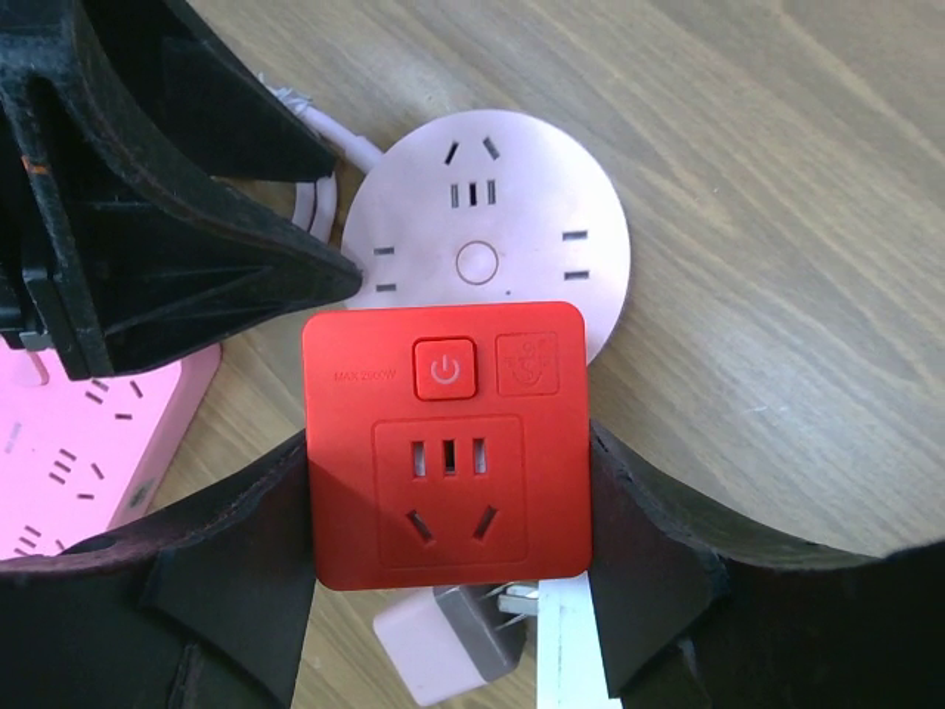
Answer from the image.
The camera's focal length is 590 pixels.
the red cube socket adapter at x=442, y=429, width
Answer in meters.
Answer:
0.058 m
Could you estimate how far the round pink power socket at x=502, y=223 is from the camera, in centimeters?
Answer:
19.0 cm
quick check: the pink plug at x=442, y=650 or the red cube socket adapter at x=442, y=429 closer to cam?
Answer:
the red cube socket adapter
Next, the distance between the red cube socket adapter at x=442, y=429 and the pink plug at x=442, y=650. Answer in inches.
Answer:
5.1 in
